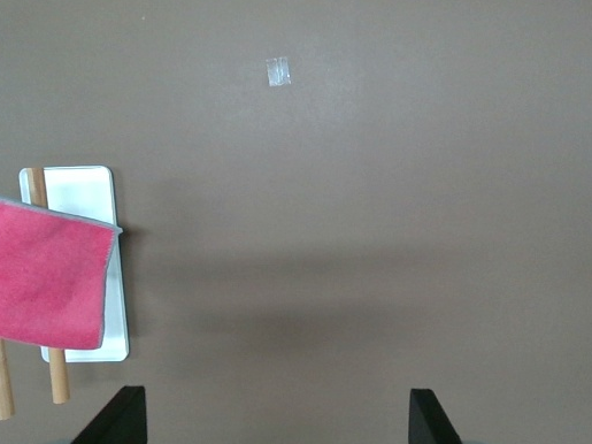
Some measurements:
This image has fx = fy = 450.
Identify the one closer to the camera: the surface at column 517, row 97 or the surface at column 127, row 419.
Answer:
the surface at column 127, row 419
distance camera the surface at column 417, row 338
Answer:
54.3 centimetres
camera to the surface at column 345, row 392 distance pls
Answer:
55.4 centimetres
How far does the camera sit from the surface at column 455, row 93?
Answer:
50.8 centimetres
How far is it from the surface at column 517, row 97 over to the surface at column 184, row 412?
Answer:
55.7 centimetres
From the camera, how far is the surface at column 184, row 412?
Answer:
56.4 centimetres
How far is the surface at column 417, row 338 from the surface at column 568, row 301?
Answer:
19.0 centimetres
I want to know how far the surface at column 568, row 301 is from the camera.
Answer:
53.2 centimetres
